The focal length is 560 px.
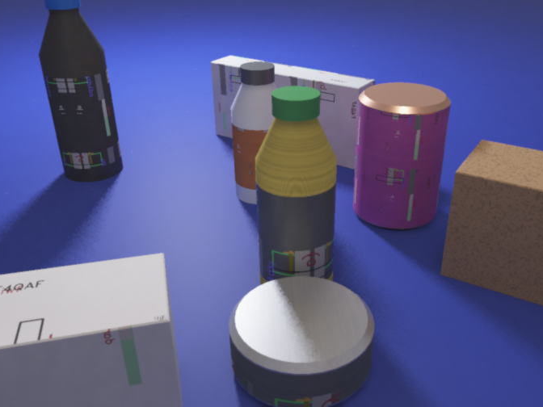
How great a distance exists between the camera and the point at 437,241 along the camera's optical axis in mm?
457

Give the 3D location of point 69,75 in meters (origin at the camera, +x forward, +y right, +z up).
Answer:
(0.520, -0.184, 0.117)

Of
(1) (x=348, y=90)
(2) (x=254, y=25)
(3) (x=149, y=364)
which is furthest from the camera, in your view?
(2) (x=254, y=25)

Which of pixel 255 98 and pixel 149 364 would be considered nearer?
pixel 149 364

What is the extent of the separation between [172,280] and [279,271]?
0.296 feet

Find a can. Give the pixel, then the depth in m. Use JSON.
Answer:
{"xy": [399, 154], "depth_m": 0.437}

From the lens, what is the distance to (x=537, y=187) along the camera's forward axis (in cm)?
35.1

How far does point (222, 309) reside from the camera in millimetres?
388

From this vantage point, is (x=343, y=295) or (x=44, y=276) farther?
(x=343, y=295)

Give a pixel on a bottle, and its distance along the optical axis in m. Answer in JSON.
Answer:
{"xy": [79, 95], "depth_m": 0.530}

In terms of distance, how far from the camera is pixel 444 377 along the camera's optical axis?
0.326 metres

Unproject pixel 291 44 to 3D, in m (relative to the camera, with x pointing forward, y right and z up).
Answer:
(1.108, 0.039, 0.316)

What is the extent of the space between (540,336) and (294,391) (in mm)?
172

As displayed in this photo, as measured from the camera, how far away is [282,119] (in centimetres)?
33.9

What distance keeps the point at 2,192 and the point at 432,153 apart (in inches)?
15.93

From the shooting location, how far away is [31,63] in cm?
99.5

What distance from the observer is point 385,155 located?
0.441 metres

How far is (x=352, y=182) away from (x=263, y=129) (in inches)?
4.76

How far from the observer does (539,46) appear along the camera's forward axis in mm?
1068
